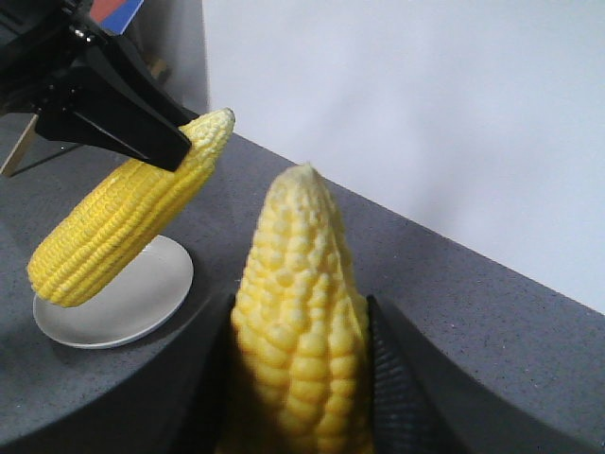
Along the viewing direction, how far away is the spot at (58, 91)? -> Roughly 25.1 cm.
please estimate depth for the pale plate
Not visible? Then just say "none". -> Roughly 63.2 cm.
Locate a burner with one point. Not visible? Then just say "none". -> none
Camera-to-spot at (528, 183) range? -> Roughly 60.8 cm.
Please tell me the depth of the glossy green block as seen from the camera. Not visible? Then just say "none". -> none
